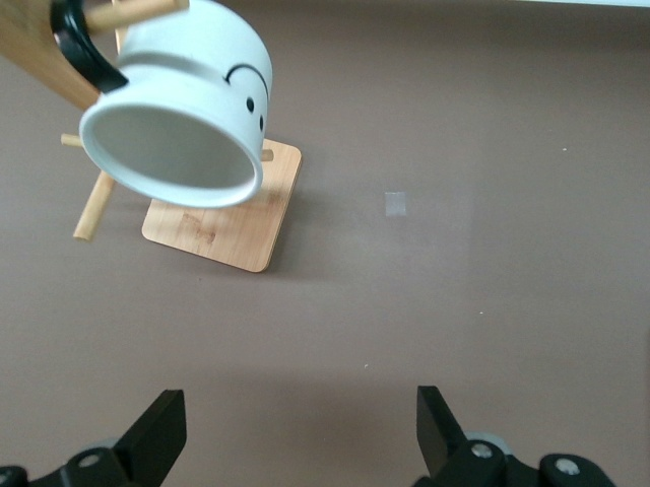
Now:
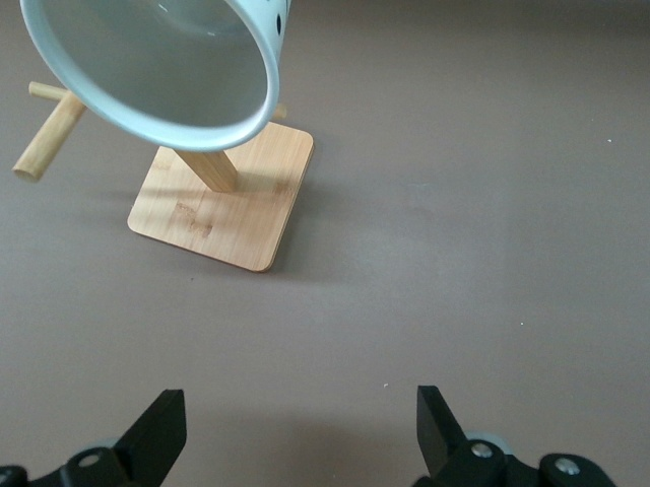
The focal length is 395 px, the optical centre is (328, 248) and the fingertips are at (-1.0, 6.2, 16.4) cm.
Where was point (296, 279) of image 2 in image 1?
[289, 278]
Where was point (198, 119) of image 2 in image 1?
[202, 180]
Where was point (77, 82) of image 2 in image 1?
[112, 167]
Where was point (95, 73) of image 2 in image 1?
[126, 159]
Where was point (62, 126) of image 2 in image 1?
[103, 198]
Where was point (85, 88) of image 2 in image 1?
[118, 170]
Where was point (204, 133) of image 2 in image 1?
[208, 193]
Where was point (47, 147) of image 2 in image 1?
[95, 217]
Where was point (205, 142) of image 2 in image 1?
[210, 201]
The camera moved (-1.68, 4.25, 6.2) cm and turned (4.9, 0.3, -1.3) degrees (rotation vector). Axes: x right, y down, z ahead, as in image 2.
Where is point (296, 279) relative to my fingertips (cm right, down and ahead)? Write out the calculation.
Same point in image 1: (289, 278)
Lens distortion: small
With the camera's turn undone = (289, 278) rotated by (-4.9, -0.3, 1.3) degrees = (285, 311)
Shift in y = 311 − 279 = 32 px
Pixels from centre = 311 − 248 = 63 px
Depth = (focal length × move down − pixels from centre × move ahead) ÷ shift = (395 × 4.25 − 63 × 6.2) ÷ 32 = (1678.75 − 390.6) ÷ 32 = 1288.15 ÷ 32 = 40.3 cm
Right of the camera = (x − centre x) × depth ÷ focal length = (296 − 328) × 40.3 ÷ 395 = -3.3 cm
Down from the camera = (y − centre y) × depth ÷ focal length = (279 − 248) × 40.3 ÷ 395 = 3.2 cm
From the fingertips = (right, down, depth) − fingertips = (-3.3, 3.2, 40.3) − (-1.0, 6.2, 16.4) = (-2.3, -3.0, 23.9) cm
If I closed now, would that point be between the fingertips? no
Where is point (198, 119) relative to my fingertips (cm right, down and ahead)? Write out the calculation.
Same point in image 1: (202, 180)
Lens distortion: small
With the camera's turn undone = (202, 180) rotated by (-4.9, -0.3, 1.3) degrees = (202, 211)
Shift in y = 211 − 119 = 92 px
Pixels from centre = 211 − 248 = -37 px
Depth = (focal length × move down − pixels from centre × move ahead) ÷ shift = (395 × 4.25 − (-37) × 6.2) ÷ 92 = (1678.75 − (-229.4)) ÷ 92 = 1908.15 ÷ 92 = 20.7 cm
Right of the camera = (x − centre x) × depth ÷ focal length = (198 − 328) × 20.7 ÷ 395 = -6.8 cm
Down from the camera = (y − centre y) × depth ÷ focal length = (119 − 248) × 20.7 ÷ 395 = -6.8 cm
From the fingertips = (right, down, depth) − fingertips = (-6.8, -6.8, 20.7) − (-1.0, 6.2, 16.4) = (-5.8, -13.0, 4.3) cm
If I closed now, would that point be between the fingertips? no
